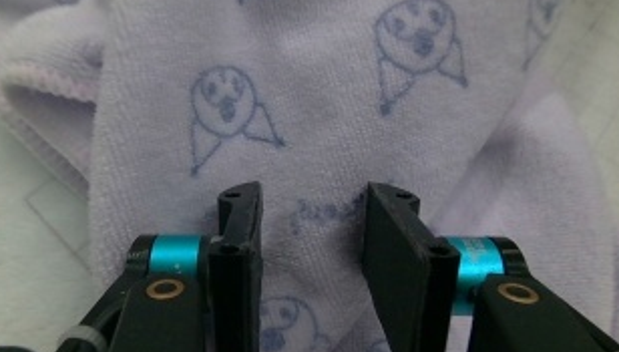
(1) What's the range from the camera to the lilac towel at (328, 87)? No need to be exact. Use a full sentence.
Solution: The camera is separated from the lilac towel at (328, 87) by 103 millimetres.
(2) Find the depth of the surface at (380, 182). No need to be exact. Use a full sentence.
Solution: The depth at the surface at (380, 182) is 106 millimetres.
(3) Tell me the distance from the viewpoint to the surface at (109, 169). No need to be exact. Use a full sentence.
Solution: The camera sees the surface at (109, 169) at a depth of 88 millimetres.
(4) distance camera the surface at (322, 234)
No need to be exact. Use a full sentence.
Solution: Looking through the camera, the surface at (322, 234) is about 98 millimetres away.
